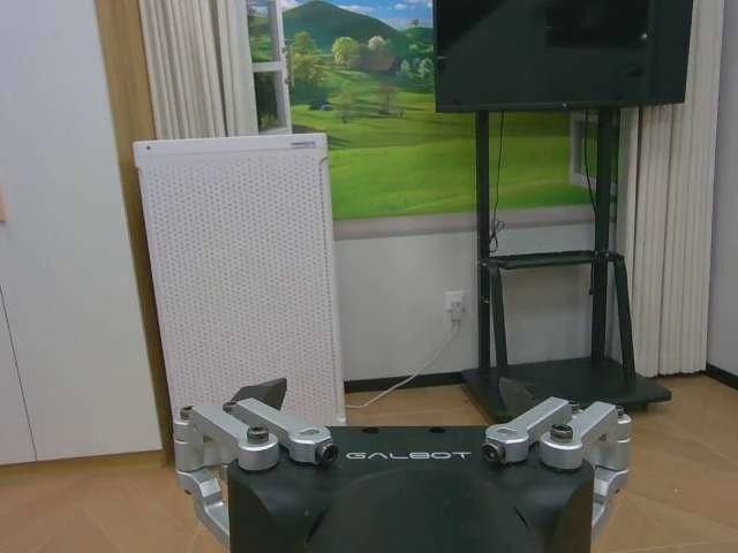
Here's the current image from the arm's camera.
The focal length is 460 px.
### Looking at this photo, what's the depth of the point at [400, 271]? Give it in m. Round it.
Estimated at 1.96 meters.

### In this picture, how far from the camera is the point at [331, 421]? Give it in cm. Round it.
Its depth is about 149 centimeters.

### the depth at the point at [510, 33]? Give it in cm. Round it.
156 centimeters or so.

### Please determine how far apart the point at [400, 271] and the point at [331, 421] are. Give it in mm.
They're about 733 millimeters apart.

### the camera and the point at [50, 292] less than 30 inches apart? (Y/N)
N

